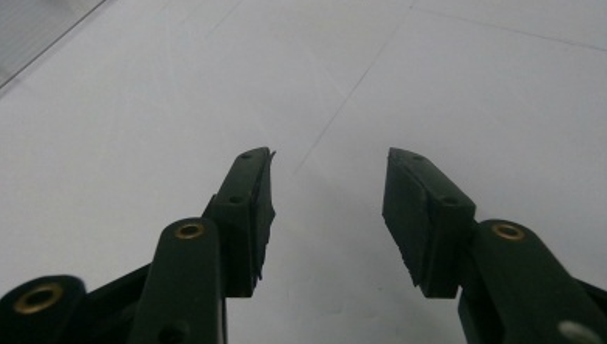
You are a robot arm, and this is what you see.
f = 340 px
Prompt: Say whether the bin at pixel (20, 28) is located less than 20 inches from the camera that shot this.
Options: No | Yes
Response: Yes

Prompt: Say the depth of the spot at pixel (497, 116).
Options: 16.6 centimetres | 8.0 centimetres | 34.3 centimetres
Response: 16.6 centimetres

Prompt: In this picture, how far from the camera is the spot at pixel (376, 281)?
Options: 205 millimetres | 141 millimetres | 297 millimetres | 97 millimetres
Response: 141 millimetres

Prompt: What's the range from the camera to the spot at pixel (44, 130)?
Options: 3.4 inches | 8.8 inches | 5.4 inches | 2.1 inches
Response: 8.8 inches

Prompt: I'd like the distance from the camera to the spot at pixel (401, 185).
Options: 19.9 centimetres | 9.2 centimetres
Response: 9.2 centimetres

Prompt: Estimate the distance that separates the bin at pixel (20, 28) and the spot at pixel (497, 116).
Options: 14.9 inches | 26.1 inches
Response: 14.9 inches

